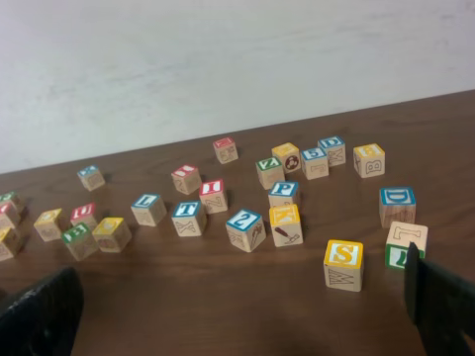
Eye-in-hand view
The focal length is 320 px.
How far must you still advance to be level with the red-faced cube @ [213, 196]? A rough figure will do. Use a full sentence. The approach-axis offset between the TCP and the red-faced cube @ [213, 196] is 283 mm.
Does the block @ [344, 251] lie left or right of the jaws? Use a full sentence. From the hand's current position, the block @ [344, 251] is to the right.
Please estimate how far the block @ [344, 251] lies ahead of the gripper tips along its pointing axis. A rough figure will do. Use a full sentence. Looking down the gripper's axis, the fingertips are behind the block @ [344, 251] by 151 mm.
Relative to the hand, does the red-faced cube @ [213, 196] fall on the left or right? Use a full sentence. The red-faced cube @ [213, 196] lies to the gripper's left.
